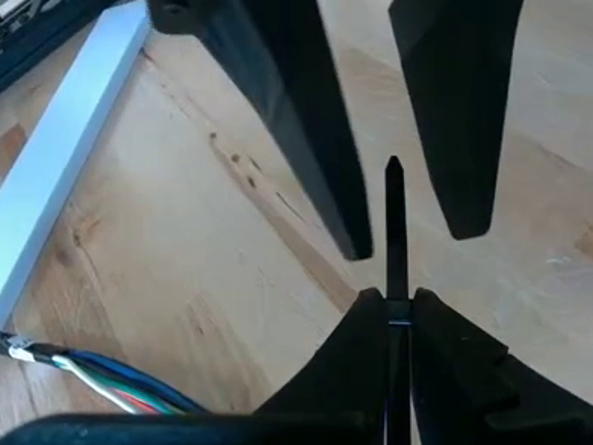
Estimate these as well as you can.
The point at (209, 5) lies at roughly 10 centimetres from the camera.
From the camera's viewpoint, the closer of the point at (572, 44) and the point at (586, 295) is the point at (586, 295).
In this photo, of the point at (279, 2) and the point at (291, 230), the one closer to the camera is the point at (279, 2).
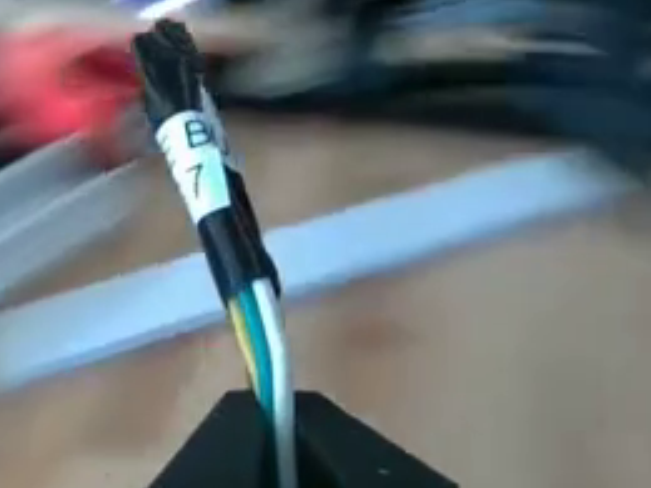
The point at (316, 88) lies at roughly 61 centimetres from the camera.
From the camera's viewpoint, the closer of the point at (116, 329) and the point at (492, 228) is the point at (116, 329).
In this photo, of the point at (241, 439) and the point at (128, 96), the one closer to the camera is the point at (241, 439).
